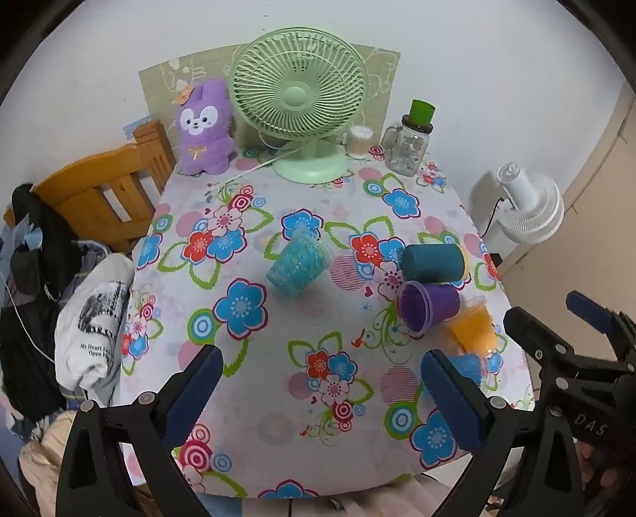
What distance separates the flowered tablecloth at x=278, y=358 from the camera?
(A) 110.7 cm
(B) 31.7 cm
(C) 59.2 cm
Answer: B
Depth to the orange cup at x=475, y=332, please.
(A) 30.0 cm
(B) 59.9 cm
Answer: A
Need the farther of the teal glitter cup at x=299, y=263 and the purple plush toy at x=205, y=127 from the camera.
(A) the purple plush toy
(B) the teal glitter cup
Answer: A
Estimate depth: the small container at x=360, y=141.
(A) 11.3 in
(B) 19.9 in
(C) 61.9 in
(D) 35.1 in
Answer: B
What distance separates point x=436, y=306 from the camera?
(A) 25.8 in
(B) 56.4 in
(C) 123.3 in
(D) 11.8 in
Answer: D
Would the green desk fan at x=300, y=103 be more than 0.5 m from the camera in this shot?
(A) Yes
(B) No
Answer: B
